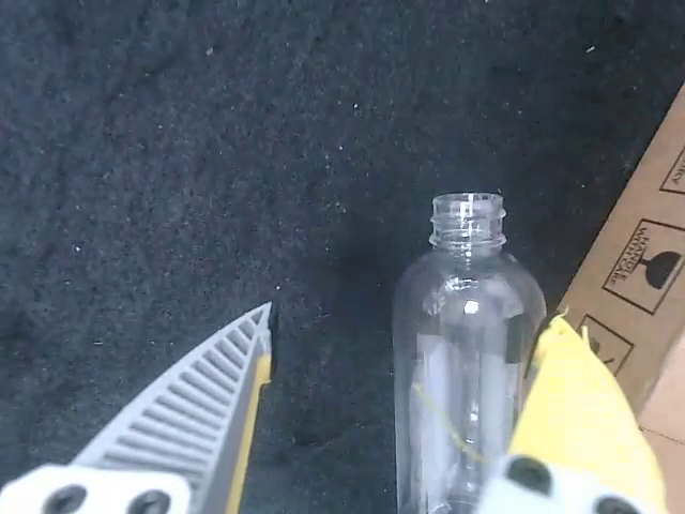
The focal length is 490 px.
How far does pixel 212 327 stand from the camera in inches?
6.11

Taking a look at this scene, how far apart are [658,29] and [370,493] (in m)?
0.172

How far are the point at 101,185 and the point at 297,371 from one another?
83 mm

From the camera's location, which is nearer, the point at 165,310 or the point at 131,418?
the point at 131,418

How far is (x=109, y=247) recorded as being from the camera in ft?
0.483

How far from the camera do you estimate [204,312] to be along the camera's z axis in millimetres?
154

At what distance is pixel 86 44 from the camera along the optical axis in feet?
0.437

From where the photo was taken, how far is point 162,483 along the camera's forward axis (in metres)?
0.073

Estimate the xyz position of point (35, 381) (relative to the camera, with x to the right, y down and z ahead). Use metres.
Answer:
(-0.094, 0.042, 0.156)

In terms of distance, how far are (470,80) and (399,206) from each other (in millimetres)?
41

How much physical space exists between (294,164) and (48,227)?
75 mm

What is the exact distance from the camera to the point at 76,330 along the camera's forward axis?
153mm

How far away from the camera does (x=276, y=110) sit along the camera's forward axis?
0.458 ft

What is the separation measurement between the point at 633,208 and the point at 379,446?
108mm

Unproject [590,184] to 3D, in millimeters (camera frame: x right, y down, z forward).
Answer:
(79, -20, 147)

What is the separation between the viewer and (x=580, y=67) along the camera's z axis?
139mm

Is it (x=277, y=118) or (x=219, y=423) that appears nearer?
(x=219, y=423)

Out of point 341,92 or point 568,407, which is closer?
point 568,407

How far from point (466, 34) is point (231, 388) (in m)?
0.112

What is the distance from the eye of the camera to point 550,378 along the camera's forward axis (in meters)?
0.102

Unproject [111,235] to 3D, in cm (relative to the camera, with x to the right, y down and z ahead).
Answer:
(-6.5, -0.5, 14.6)
